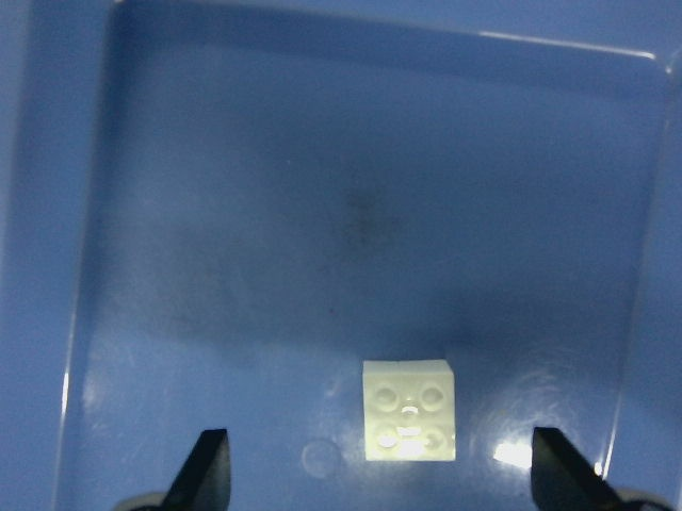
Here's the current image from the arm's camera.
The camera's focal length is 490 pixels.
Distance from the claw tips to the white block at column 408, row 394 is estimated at 1.8 centimetres.
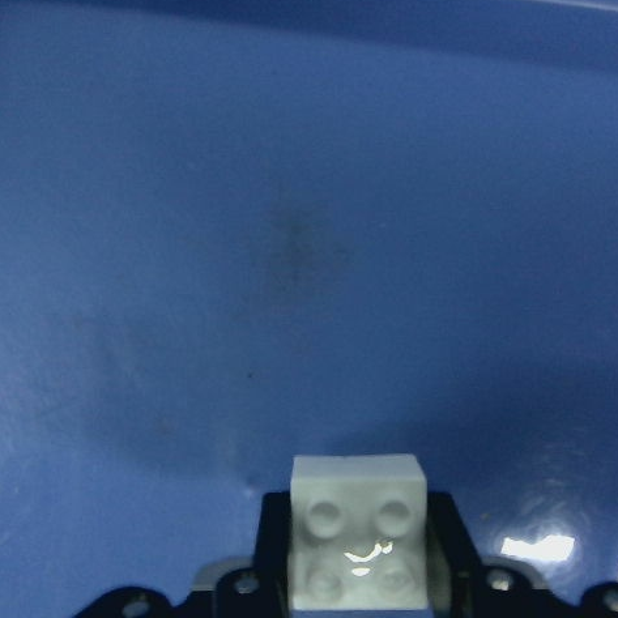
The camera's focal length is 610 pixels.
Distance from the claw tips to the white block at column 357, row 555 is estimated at 1.7 centimetres.
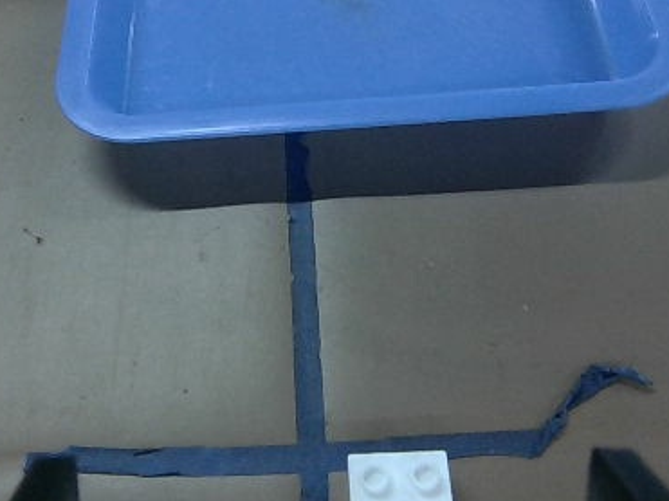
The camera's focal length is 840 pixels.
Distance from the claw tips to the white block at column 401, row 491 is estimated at 11.7 centimetres.
